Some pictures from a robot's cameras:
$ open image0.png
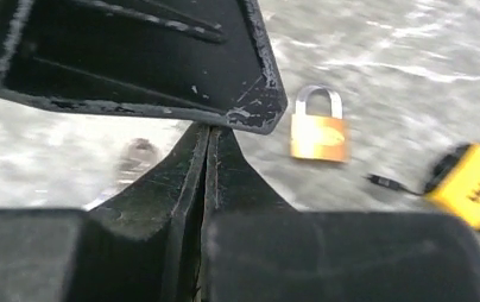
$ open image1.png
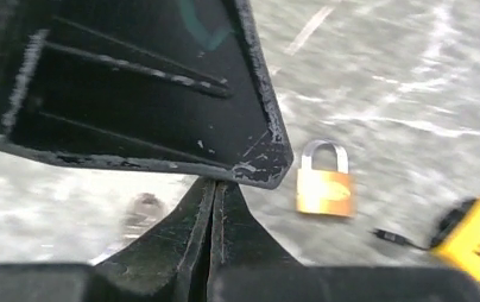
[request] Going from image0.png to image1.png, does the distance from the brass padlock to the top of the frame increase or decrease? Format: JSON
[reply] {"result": "increase"}
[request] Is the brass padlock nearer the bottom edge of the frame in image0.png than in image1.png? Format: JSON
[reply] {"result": "no"}
